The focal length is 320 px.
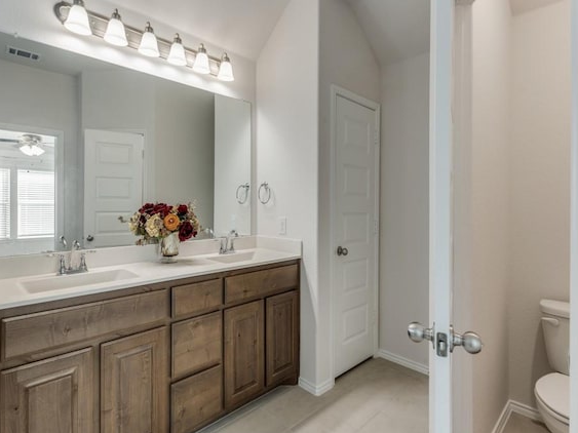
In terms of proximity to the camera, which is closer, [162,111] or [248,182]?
[162,111]

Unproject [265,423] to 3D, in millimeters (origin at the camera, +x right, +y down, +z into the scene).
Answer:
(-146, 1246, 1941)

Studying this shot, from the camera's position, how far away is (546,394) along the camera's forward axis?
4.95 feet

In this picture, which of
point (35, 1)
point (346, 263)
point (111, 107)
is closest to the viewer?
point (35, 1)

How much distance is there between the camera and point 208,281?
1.80 metres

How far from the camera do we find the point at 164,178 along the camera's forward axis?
2.18 metres

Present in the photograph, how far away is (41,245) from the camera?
1664 millimetres

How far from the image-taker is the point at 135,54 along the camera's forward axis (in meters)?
1.98

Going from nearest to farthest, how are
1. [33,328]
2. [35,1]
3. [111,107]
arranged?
1. [33,328]
2. [35,1]
3. [111,107]

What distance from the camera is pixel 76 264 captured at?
1.73 meters

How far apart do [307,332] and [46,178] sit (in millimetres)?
1909

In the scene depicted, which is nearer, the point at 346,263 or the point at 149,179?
the point at 149,179

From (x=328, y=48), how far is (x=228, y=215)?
1.44m

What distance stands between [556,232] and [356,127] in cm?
145

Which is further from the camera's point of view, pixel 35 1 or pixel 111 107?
pixel 111 107

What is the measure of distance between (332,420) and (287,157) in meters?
1.77

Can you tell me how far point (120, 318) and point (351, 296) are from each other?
173cm

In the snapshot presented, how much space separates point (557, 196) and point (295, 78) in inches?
70.6

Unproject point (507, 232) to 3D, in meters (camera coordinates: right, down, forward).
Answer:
(1.30, 0.09, 1.97)

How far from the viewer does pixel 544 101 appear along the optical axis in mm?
1881

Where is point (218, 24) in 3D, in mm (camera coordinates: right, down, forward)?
(-515, -1391, 2285)

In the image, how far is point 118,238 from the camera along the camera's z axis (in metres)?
1.94

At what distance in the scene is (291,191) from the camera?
7.91 feet
